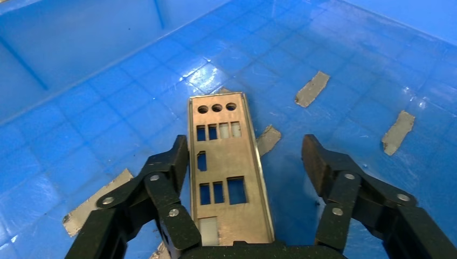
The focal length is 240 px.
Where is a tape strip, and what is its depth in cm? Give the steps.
Pixel: (267, 139)
Opposite edges: (260, 136), (273, 147)
Span in the image = sqrt((273 - 260)^2 + (147 - 136)^2) = 17 px
Actual span: about 1.2 cm
Depth = focal length * actual span / span in the image = 240 * 1.2 / 17 = 16.9 cm
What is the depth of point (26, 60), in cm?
16.7
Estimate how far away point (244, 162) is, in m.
0.16
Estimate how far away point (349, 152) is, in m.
0.16
